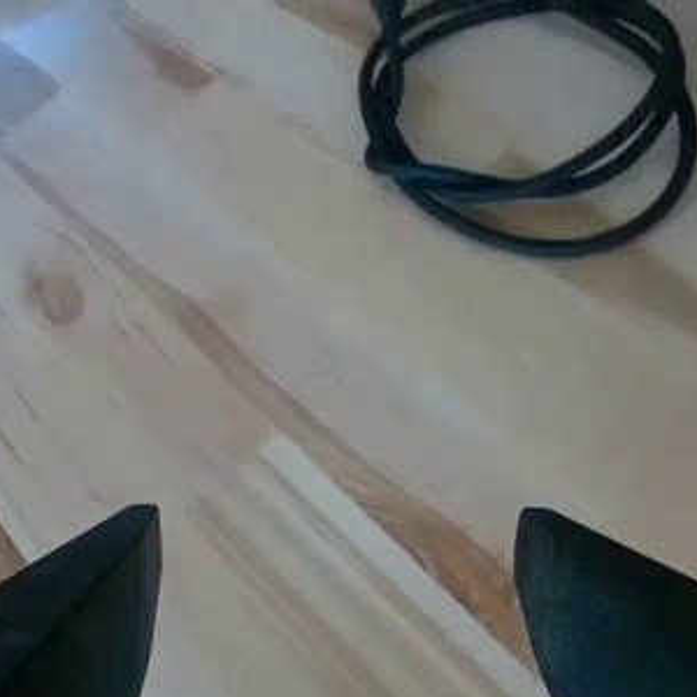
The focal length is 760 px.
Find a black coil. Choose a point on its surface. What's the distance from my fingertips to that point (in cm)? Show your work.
Where the fingertips would meet: pixel (349, 556), depth ≈ 11.0 cm
Black coil: pixel (442, 187), depth ≈ 24.7 cm
Forward = object depth − fingertip depth = 24.7 − 11.0 = 13.7 cm
Right of the fingertips ≈ 4.4 cm
Down from the fingertips ≈ -9.7 cm
Straight-line distance = √(forward² + right² + down²) = √(13.7² + 4.4² + (-9.7)²) = 17.4 cm
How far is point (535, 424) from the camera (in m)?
0.215
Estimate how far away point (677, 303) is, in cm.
21.8
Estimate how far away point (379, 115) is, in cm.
26.9
